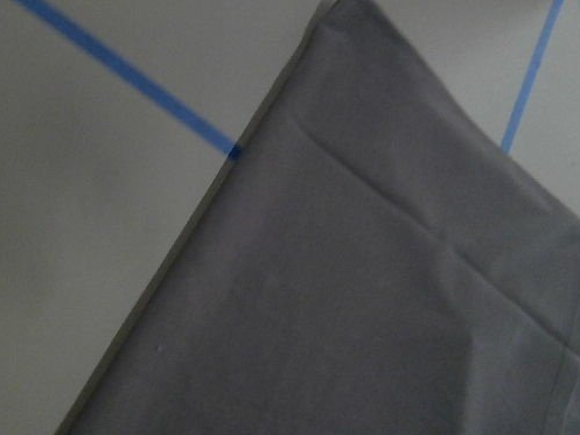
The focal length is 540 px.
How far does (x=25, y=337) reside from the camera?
0.818 ft

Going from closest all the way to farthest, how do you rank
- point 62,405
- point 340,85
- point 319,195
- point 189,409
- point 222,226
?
point 62,405 → point 189,409 → point 222,226 → point 319,195 → point 340,85

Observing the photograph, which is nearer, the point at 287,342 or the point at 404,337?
the point at 287,342

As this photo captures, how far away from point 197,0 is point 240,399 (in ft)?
0.756

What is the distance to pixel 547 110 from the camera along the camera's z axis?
482 mm

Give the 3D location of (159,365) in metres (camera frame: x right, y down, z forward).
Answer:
(-0.067, 0.076, 0.274)

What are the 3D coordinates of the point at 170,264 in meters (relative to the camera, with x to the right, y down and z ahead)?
(-0.065, 0.025, 0.291)

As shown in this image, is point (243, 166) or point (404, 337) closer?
point (243, 166)

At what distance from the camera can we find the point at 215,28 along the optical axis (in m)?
0.325

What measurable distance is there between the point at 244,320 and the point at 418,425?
140 millimetres

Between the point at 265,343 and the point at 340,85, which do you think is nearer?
the point at 265,343

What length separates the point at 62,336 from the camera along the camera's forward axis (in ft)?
0.846

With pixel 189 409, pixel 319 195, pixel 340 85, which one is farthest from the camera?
pixel 340 85

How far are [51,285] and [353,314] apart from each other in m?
0.177

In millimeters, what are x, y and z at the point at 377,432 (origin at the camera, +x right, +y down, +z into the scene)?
(54, 133, 334)

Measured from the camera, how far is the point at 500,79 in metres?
0.455

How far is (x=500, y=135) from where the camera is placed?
446 mm

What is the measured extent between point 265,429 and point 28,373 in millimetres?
128

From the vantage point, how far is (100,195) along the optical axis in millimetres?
276

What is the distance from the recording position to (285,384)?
30.8 cm

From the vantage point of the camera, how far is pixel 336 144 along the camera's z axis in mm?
351

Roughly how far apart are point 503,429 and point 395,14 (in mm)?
308

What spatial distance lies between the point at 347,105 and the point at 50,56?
0.596 ft
